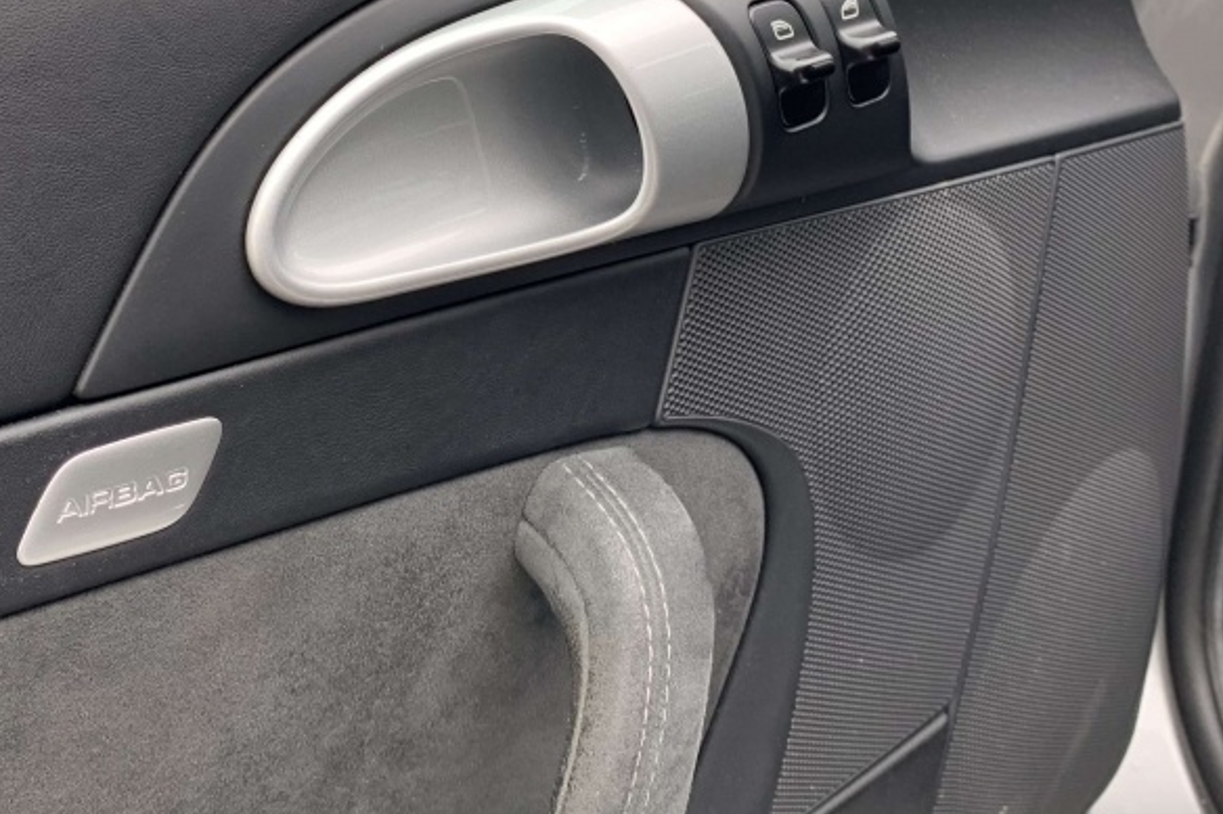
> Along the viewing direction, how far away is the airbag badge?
I'd say 28.6 in.
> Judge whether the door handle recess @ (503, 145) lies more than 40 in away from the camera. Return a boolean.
False
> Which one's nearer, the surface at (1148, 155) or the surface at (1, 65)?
It's the surface at (1, 65).
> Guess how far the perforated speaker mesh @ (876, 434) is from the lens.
It's 34.5 in away.
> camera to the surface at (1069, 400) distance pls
The surface at (1069, 400) sits about 37.1 in away.
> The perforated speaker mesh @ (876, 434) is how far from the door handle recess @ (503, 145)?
Roughly 7.3 in.
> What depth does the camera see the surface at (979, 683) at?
Somewhere near 36.7 in.
